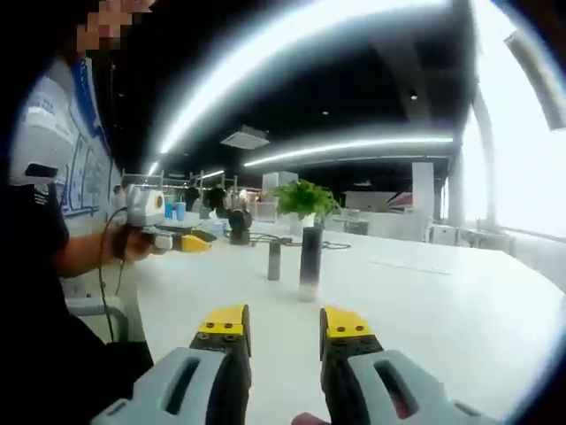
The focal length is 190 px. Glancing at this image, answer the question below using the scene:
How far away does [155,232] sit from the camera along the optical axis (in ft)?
0.843

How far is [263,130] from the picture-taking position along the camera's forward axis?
3801 mm

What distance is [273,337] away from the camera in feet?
0.613

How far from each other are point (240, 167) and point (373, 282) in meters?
5.468

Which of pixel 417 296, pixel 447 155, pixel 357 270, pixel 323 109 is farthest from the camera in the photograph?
pixel 447 155

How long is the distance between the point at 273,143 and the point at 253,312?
4752 millimetres

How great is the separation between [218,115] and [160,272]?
12.004ft

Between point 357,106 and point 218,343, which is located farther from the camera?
point 357,106

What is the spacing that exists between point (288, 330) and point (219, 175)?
5.498m

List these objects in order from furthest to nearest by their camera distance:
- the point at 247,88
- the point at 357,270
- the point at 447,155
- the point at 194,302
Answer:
the point at 447,155
the point at 247,88
the point at 357,270
the point at 194,302

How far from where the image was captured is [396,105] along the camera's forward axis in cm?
234.6

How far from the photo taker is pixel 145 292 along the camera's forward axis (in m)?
0.224

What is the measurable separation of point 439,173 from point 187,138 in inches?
276.30

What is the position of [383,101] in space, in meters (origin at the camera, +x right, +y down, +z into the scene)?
(1.486, -1.894, 2.332)

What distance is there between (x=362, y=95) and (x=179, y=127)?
368.5 centimetres

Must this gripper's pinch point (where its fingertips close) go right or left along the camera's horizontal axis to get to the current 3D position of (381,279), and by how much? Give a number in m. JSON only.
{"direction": "right", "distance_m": 0.202}

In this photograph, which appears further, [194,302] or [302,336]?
[194,302]

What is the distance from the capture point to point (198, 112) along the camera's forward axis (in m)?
2.888

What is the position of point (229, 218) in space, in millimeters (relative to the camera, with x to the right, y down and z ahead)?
(-249, 1, 719)

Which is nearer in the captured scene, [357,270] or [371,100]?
[357,270]

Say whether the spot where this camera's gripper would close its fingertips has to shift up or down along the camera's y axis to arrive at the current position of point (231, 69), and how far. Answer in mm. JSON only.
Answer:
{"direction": "up", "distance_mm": 2038}

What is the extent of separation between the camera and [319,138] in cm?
407.5

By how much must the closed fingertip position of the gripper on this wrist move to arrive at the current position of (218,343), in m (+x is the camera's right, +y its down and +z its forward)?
(-0.042, -0.003, -0.067)

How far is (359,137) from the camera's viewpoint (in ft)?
12.391

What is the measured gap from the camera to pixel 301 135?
4025mm

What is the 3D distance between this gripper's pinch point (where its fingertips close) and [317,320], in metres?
0.138

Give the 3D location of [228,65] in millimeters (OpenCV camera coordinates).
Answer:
(-822, -1988, 1714)
